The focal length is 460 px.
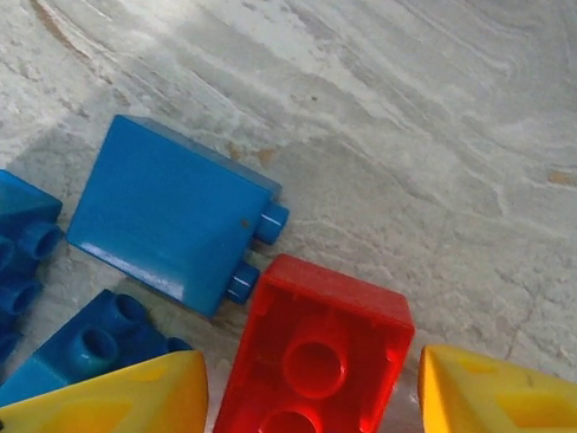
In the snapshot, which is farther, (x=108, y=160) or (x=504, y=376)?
(x=108, y=160)

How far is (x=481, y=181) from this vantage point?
0.341ft

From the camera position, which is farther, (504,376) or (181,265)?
(181,265)

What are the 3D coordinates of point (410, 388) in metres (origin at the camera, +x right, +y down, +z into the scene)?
(0.030, 0.043, 0.114)

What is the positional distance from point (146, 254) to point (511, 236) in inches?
3.26

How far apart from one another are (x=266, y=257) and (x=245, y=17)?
2.27 inches

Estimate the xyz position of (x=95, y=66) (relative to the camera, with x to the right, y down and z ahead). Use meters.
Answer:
(-0.048, -0.037, 0.115)

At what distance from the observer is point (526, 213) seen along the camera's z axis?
10.3cm

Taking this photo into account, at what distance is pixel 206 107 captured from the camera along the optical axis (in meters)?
0.11

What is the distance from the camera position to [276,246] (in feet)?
0.38

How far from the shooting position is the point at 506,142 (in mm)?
102

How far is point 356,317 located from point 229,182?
0.124ft

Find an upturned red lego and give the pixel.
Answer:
(313, 374)

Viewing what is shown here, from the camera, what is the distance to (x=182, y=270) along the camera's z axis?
0.336 feet

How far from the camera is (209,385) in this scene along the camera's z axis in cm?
12.3

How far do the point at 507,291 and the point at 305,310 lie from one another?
0.164 feet

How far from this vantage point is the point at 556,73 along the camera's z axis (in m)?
0.10
